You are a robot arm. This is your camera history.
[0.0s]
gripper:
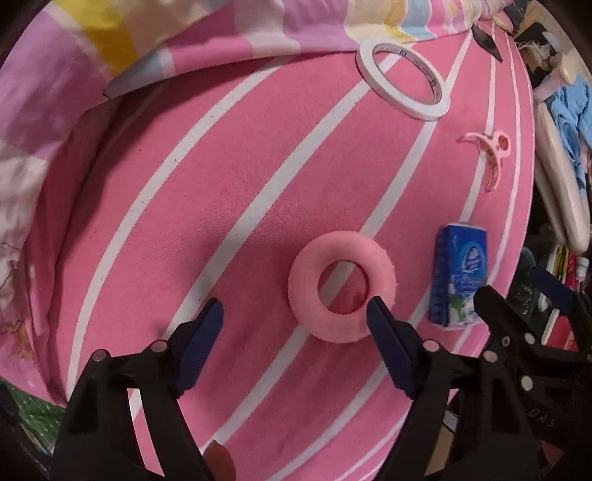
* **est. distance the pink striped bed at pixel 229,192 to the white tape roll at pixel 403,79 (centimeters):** 19.1
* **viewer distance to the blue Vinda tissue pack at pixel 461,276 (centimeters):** 12.8
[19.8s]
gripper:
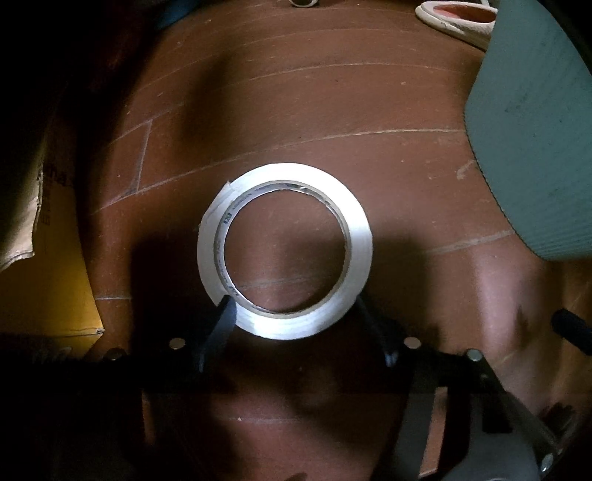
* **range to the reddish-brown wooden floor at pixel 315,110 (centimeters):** 15.3
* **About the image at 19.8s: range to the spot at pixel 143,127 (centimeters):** 17.8
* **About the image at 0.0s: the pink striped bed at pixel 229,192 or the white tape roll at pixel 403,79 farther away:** white tape roll
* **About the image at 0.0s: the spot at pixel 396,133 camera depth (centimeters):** 15.1
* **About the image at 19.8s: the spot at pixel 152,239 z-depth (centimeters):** 14.7
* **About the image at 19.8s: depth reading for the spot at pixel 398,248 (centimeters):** 12.5
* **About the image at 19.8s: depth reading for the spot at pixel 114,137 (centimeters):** 18.6
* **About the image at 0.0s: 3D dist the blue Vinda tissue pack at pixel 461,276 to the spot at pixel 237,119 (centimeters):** 18.9
